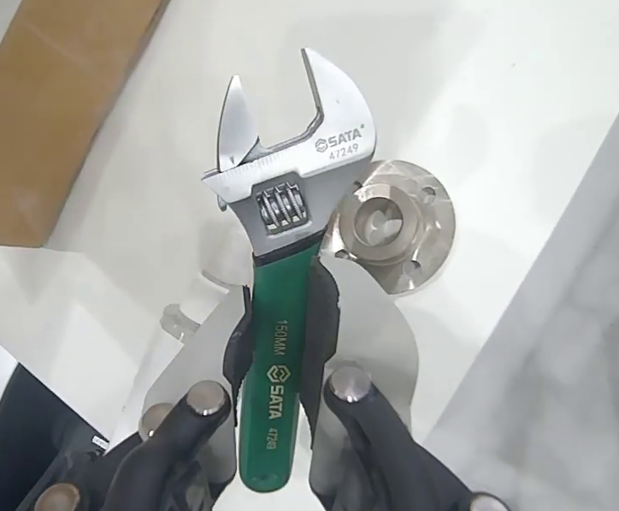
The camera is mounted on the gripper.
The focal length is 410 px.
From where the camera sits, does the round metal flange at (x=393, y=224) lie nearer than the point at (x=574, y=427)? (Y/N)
Y
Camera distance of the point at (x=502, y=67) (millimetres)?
170 mm from the camera.
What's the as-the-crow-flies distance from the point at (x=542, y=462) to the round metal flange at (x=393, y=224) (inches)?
Roughly 29.2 in in a straight line.
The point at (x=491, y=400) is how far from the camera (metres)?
Somewhere near 0.718 m.
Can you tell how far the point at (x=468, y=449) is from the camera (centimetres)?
Close to 71.8 cm.
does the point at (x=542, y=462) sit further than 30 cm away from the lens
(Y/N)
Y
